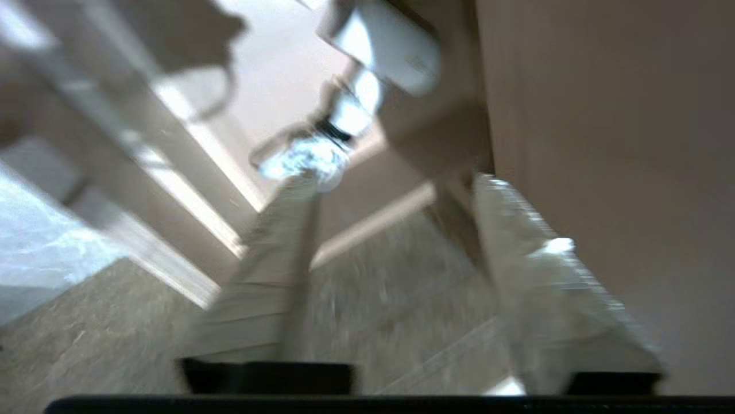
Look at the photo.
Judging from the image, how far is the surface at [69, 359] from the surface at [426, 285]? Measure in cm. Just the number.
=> 62.3
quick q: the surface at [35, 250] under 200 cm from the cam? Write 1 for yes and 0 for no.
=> 1
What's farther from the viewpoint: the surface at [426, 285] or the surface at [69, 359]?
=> surface at [69, 359]
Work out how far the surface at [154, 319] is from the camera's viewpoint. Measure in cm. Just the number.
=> 63.2
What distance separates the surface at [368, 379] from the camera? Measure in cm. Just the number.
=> 46.3
